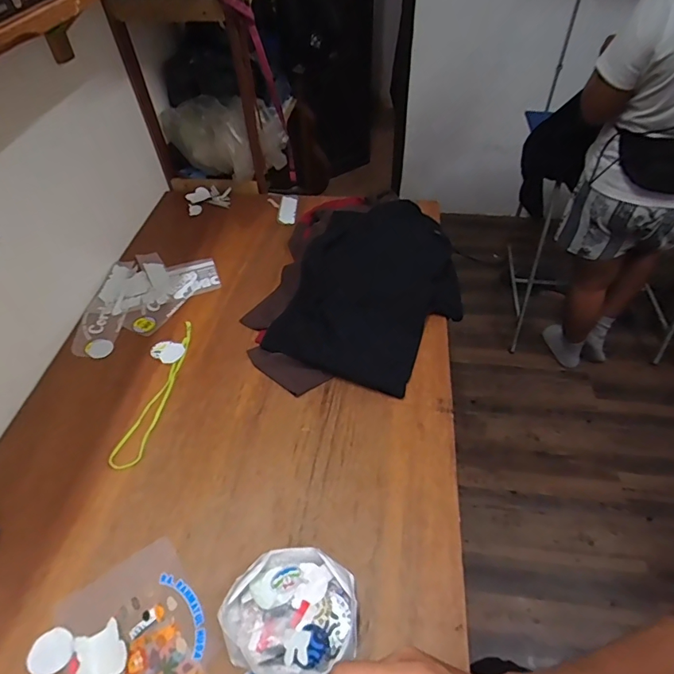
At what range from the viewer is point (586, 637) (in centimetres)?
132.8

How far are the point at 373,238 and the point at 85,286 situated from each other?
74.4 centimetres

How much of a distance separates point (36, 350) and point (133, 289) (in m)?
0.276

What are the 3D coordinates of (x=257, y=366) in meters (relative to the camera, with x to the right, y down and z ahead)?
(-0.176, 0.065, 1.023)

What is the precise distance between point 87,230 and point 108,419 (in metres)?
0.533

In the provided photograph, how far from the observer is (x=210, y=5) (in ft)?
3.833

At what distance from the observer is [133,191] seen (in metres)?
1.345

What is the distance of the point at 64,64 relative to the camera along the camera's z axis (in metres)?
1.034

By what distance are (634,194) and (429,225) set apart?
611 millimetres

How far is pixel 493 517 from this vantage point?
1.561 meters

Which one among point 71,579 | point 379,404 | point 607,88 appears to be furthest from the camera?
point 607,88

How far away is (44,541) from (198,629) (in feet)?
1.037

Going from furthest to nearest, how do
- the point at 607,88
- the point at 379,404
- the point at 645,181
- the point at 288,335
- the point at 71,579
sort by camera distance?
1. the point at 645,181
2. the point at 607,88
3. the point at 288,335
4. the point at 379,404
5. the point at 71,579

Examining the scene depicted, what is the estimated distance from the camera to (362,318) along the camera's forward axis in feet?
3.509

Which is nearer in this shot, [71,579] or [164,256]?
[71,579]

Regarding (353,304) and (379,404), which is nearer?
(379,404)

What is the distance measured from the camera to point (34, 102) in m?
0.989

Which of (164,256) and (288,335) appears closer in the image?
(288,335)

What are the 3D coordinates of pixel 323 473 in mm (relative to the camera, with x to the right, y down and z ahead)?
(-24, 254, 854)

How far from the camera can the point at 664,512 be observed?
5.189ft

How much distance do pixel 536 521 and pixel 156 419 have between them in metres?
1.287

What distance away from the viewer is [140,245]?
4.351 ft

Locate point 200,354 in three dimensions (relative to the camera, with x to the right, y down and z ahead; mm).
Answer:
(-312, 39, 1049)
